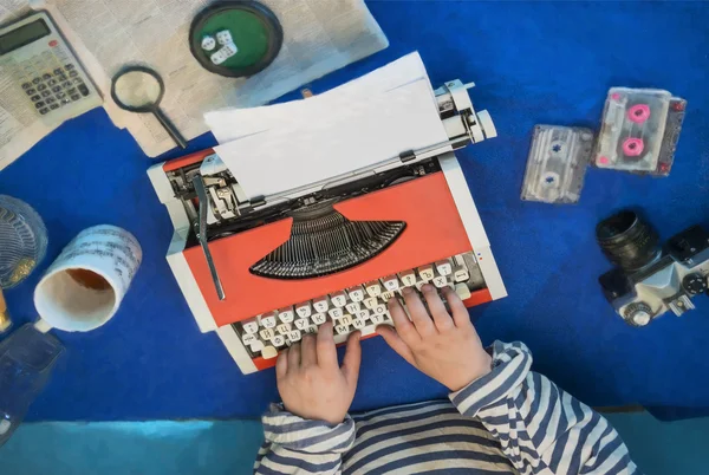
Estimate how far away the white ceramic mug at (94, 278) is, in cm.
113.0
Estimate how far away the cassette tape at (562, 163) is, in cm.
116.6
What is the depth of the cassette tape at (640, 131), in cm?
111.8
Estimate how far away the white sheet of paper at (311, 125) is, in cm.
90.6
